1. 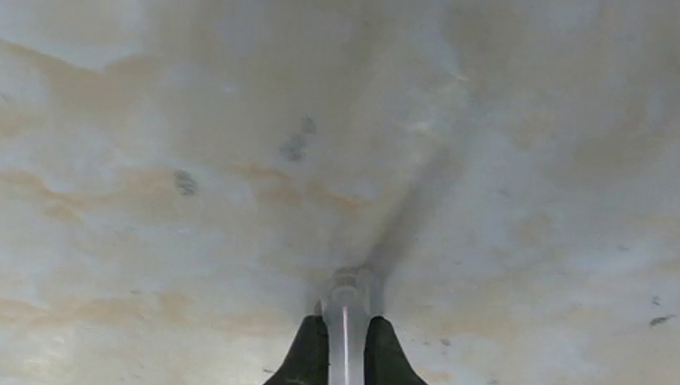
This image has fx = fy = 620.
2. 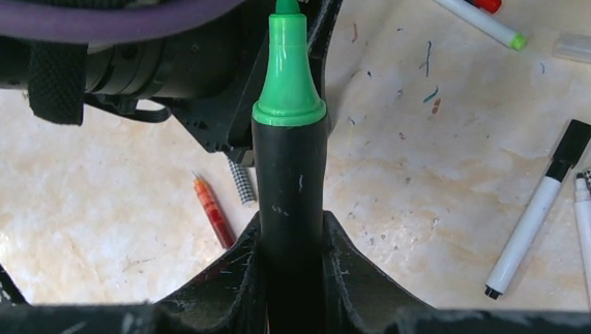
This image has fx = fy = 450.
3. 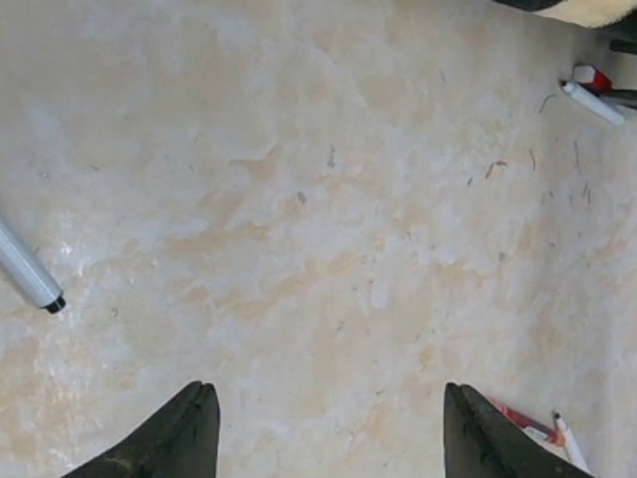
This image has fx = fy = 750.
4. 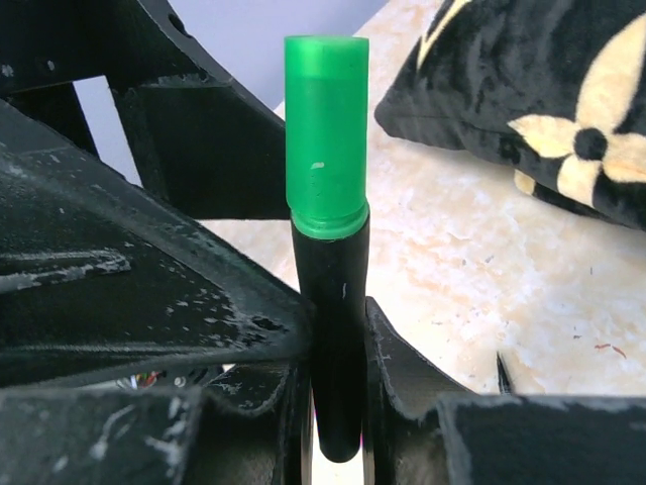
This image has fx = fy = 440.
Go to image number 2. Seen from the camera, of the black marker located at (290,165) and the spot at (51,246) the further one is the spot at (51,246).
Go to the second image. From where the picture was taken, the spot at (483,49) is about 10.5 inches away.
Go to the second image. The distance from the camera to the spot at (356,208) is 11.1 inches.
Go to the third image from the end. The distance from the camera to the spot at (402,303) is 3.0 inches.
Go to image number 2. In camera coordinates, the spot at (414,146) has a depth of 10.8 inches.
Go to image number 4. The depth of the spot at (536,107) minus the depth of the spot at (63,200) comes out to 9.8 inches.
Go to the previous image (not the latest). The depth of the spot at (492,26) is 16.8 inches.
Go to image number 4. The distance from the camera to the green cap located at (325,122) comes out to 2.9 inches.
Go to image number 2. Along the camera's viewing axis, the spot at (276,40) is 3.6 inches out.
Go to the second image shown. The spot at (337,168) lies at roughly 11.5 inches from the camera.
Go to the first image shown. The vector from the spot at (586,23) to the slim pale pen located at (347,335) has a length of 3.4 inches.
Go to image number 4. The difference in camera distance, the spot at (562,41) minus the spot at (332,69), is 8.4 inches.
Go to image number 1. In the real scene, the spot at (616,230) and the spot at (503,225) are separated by 1.1 inches, point to point.
